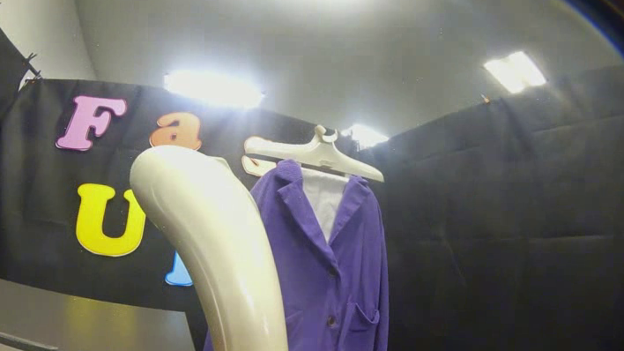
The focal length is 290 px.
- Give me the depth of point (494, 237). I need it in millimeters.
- That's 752 millimeters.
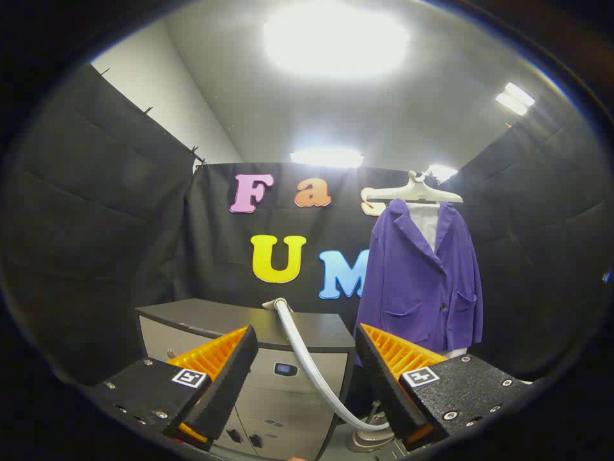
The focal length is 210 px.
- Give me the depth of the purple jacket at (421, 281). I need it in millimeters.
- That's 526 millimeters.
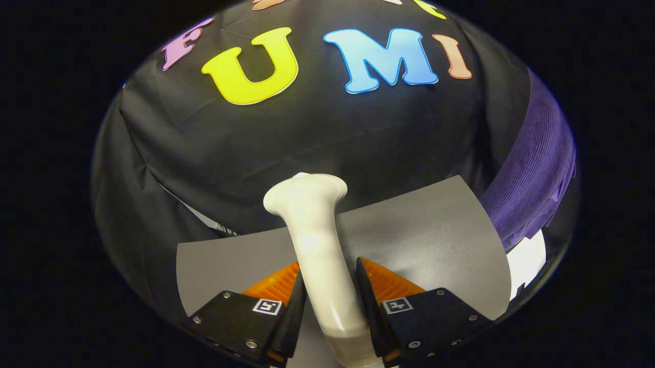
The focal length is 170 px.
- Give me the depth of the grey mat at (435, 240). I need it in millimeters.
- That's 148 millimeters.
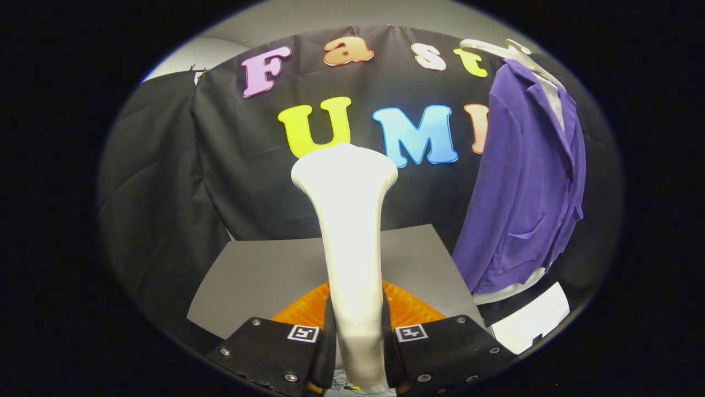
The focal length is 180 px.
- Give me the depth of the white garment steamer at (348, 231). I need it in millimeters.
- That's 119 millimeters.
